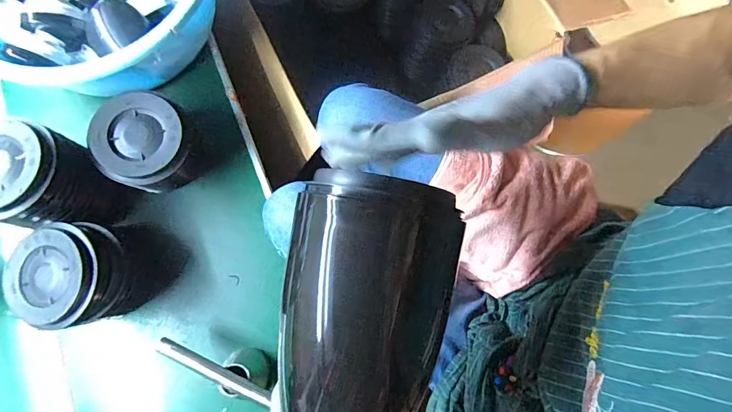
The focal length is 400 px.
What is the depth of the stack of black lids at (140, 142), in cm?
55.0
